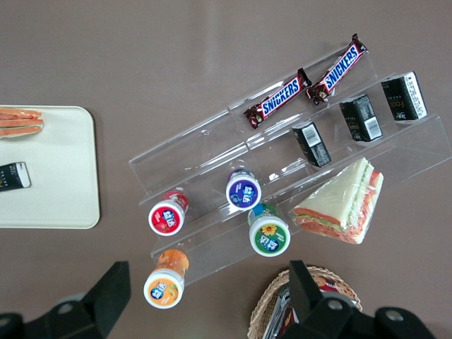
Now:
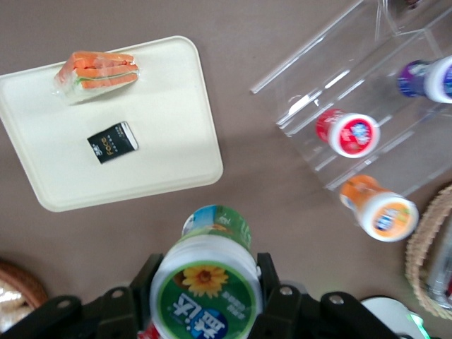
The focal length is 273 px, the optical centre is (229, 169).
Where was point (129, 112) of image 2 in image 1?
[29, 155]
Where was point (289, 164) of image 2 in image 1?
hidden
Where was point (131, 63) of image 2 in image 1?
[38, 118]
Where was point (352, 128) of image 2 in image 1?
[163, 213]
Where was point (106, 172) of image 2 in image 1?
out of view
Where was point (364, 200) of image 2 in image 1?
[153, 272]
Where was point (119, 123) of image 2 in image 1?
[15, 163]
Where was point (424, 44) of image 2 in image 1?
[271, 154]
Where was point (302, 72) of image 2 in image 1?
[175, 154]
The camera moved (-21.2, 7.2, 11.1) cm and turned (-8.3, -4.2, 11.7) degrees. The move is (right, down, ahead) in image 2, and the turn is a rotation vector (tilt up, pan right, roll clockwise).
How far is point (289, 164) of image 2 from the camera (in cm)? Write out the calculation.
Match in image 1: hidden, so can't triangulate
Depth by eye: about 52.0 cm
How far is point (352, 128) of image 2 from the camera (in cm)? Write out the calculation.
Match in image 1: (163, 213)
Lens distortion: small
With the camera's turn undone = (163, 213) rotated by (8.3, 4.2, -11.7) degrees = (191, 183)
Disparity in x = 191 - 352 = -161 px
Pixels from centre = 191 - 229 = -38 px
Depth = (focal length * move right - pixels from centre * move ahead) / disparity = (273 * (-21.2) - (-38) * 11.1) / (-161) = (-5787.6 - (-421.8)) / (-161) = -5365.8 / (-161) = 33.3 cm
